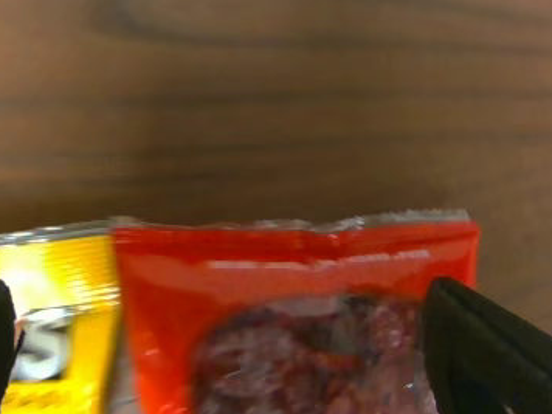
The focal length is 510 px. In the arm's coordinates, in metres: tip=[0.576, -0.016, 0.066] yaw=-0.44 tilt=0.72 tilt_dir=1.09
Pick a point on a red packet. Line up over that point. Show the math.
Red packet: pixel (272, 303)
Where the gripper would land: (205, 309)
Gap right in the picture ≈ 0.018 m
Gap up in the picture ≈ 0.001 m
Picture right, in the arm's axes = (cos(yaw), sin(yaw)) = (cos(-0.44), sin(-0.44)) = (0.905, -0.426)
Picture up, in the arm's axes = (-sin(yaw), cos(yaw)) = (0.426, 0.905)
Move = gap right · picture right + gap up · picture up = 0.018 · (0.905, -0.426) + 0.001 · (0.426, 0.905) = (0.017, -0.007) m
New position = tip + move = (0.576, -0.016) + (0.017, -0.007) = (0.593, -0.023) m
Distance to move = √(0.017² + (-0.007)²) = 0.018 m
Lined up to begin with (within 0.02 m)? 0.018 < 0.02, so yes
